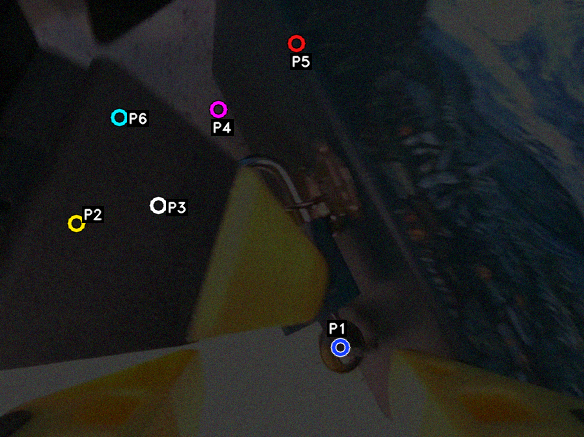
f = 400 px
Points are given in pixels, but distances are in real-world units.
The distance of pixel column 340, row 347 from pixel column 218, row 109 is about 13.0 cm.
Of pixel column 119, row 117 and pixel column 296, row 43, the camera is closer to pixel column 119, row 117.
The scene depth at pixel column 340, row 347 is 10.6 cm.
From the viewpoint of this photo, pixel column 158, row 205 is 7.3 cm away.
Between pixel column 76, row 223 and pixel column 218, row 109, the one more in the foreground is pixel column 76, row 223.
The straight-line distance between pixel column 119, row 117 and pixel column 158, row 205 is 1.8 cm.
